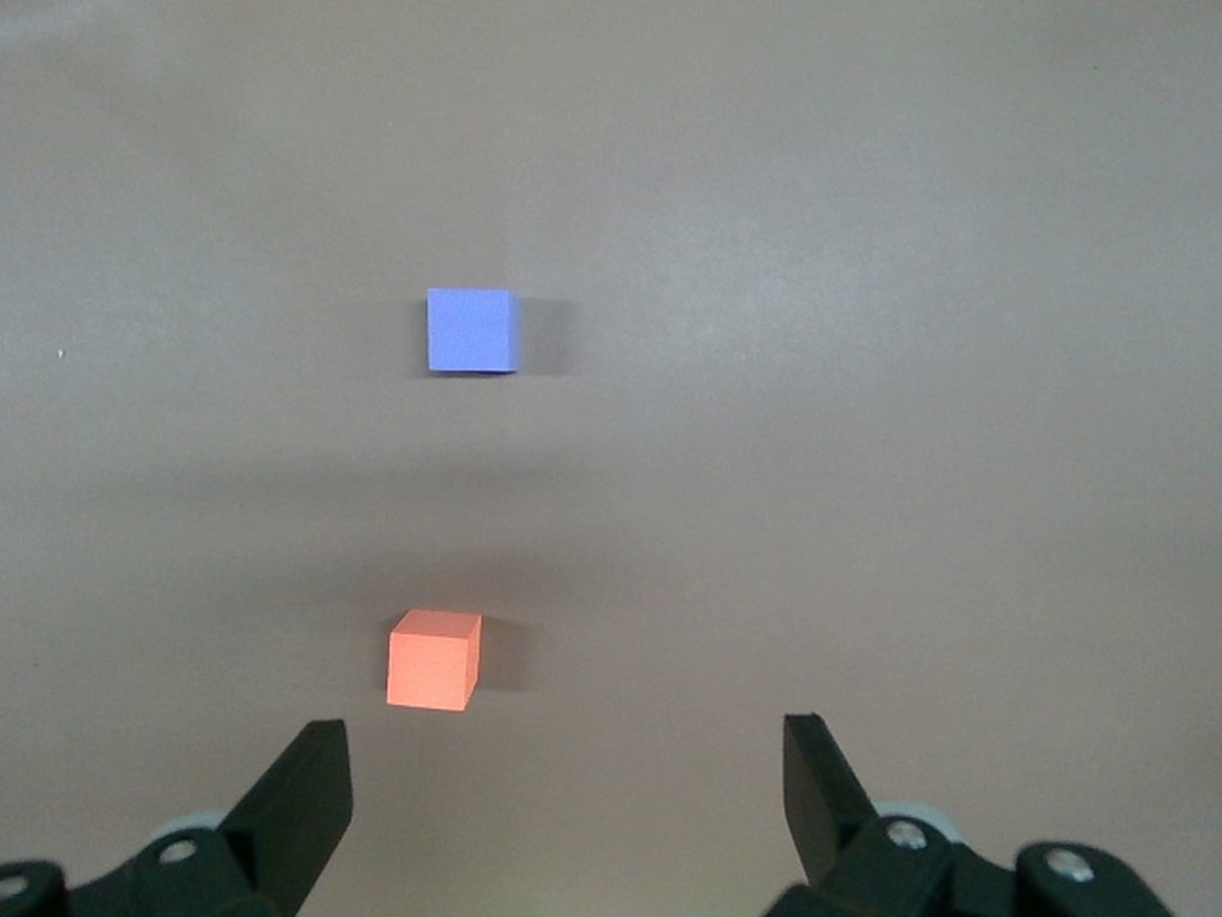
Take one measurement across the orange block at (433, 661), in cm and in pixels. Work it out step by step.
Actual span ≈ 8.1 cm
Edge pixels: (430, 710), (438, 609)
Apparent span = √((438 − 430)² + (710 − 609)²) = 101 px
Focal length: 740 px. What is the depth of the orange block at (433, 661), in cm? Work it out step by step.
Depth = focal length × actual span ÷ apparent span = 740 × 8.1 ÷ 101 = 59.3 cm
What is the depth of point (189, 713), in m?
0.644
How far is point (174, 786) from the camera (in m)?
0.652
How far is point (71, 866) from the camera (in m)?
0.661
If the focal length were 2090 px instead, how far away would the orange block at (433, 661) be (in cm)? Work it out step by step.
Depth = focal length × actual span ÷ apparent span = 2090 × 8.1 ÷ 101 = 167.6 cm
